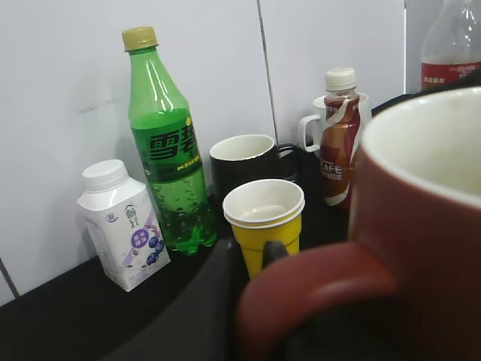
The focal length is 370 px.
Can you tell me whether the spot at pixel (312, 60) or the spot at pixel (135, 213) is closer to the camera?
The spot at pixel (135, 213)

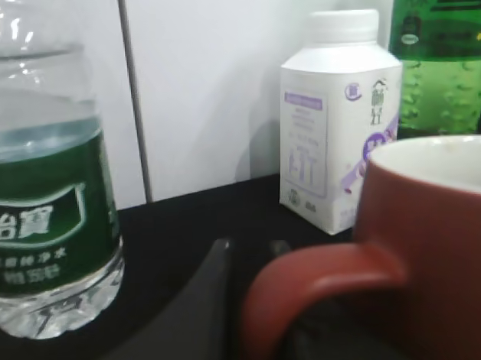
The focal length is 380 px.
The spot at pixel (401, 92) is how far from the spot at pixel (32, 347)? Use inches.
9.0 inches

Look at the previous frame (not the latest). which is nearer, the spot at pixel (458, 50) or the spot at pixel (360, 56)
The spot at pixel (458, 50)

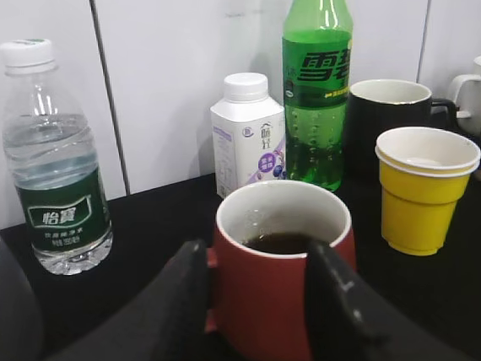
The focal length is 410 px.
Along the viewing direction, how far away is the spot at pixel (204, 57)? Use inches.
15.8 inches

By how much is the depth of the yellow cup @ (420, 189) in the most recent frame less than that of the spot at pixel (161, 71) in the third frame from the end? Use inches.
2.2 inches

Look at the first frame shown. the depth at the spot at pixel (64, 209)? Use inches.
15.8 inches

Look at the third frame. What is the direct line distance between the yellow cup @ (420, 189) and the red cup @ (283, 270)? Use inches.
5.6 inches

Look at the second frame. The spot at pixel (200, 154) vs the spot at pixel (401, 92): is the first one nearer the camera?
No

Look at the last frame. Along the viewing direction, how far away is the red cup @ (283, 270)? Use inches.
8.5 inches

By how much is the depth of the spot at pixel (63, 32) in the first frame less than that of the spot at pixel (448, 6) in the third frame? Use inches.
6.2 inches

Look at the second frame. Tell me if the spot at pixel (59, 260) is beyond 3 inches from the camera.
Yes

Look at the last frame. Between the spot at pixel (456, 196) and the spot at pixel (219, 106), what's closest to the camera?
The spot at pixel (456, 196)

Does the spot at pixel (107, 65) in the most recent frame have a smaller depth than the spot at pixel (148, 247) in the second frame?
No

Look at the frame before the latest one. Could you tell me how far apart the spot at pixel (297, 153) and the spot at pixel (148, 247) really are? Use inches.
4.0 inches

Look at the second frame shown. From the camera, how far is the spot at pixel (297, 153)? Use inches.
8.9 inches

